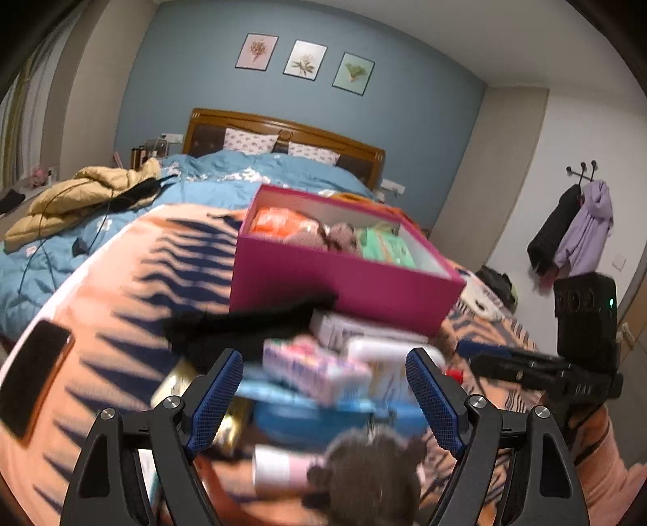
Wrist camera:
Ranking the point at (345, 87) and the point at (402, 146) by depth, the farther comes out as the point at (402, 146).
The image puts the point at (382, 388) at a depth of 0.2 m.
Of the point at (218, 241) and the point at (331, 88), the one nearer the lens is the point at (218, 241).
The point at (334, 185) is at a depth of 1.6 m.
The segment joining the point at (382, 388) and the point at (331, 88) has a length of 2.3 m.
